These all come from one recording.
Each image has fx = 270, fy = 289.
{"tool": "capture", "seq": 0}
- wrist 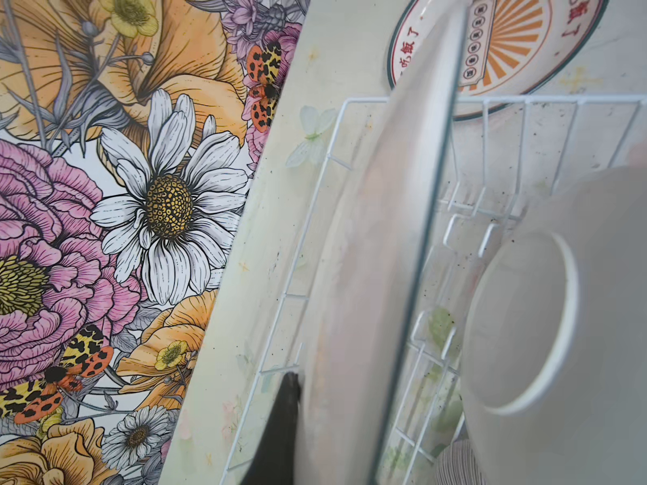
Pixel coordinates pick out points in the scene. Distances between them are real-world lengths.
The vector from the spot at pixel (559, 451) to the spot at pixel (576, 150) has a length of 24 cm.
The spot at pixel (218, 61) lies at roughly 43 cm from the camera.
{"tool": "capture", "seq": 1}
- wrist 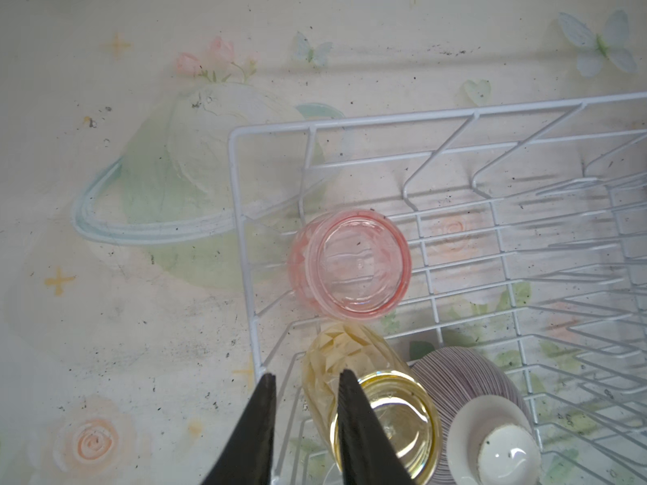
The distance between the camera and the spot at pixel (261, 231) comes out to 26 cm.
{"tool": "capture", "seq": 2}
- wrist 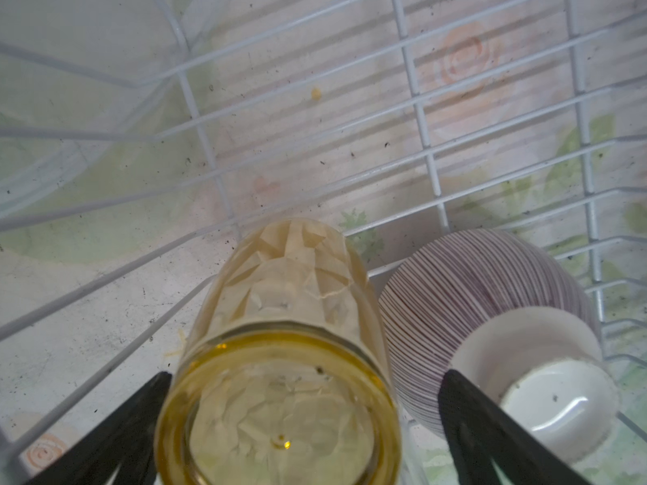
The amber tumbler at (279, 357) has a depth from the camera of 6 cm.
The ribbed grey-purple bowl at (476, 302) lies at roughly 12 cm from the camera.
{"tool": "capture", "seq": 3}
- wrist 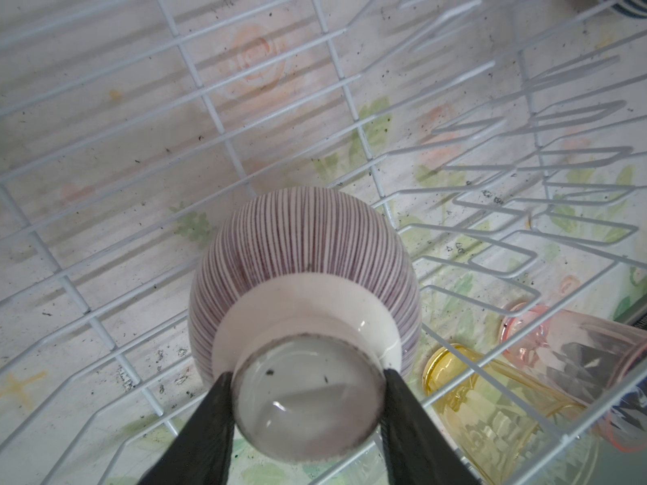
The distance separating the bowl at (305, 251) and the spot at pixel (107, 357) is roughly 14 cm.
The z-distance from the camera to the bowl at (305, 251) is 10 cm.
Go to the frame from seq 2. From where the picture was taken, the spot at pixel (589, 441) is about 12 cm away.
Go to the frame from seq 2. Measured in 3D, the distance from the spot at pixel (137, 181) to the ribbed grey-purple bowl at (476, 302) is 19 cm.
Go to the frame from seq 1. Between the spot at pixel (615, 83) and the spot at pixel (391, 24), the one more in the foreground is the spot at pixel (391, 24).
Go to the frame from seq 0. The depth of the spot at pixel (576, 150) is 26 cm.
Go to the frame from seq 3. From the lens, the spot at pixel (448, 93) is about 22 cm away.
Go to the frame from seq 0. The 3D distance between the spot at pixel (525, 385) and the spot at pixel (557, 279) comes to 5 cm.
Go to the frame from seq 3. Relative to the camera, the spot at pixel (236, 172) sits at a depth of 18 cm.
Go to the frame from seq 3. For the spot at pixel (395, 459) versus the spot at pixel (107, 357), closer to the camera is the spot at pixel (395, 459).
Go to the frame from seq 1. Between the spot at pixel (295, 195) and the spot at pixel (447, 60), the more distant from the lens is the spot at pixel (447, 60).
